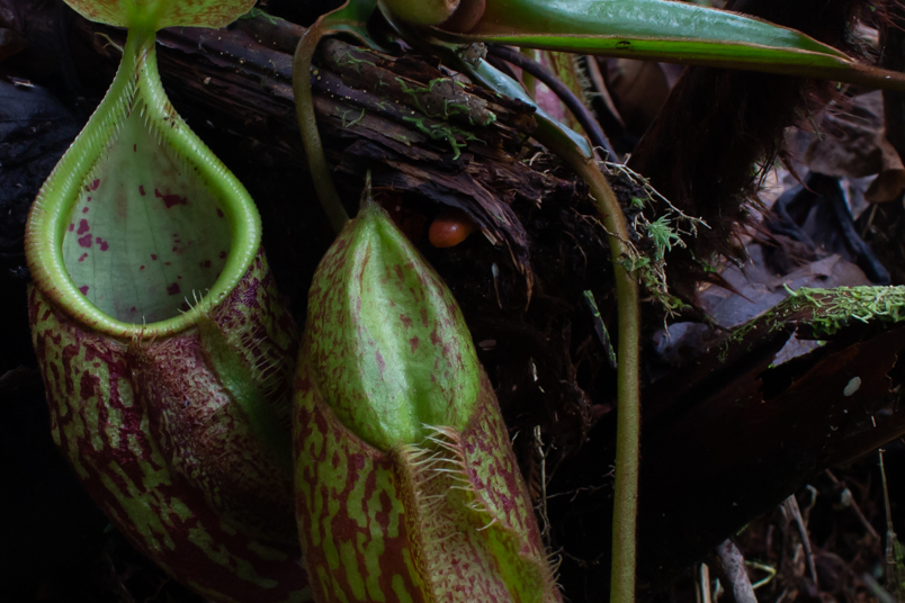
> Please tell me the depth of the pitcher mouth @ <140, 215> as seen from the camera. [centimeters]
I'd estimate 22.7 cm.
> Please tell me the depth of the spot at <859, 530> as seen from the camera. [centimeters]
I'd estimate 33.2 cm.
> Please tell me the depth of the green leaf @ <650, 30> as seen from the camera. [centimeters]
I'd estimate 18.6 cm.
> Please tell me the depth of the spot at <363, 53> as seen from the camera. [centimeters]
I'd estimate 21.5 cm.
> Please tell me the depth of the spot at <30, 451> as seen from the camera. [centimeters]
I'd estimate 25.3 cm.
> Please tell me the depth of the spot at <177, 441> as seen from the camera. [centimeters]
I'd estimate 19.8 cm.
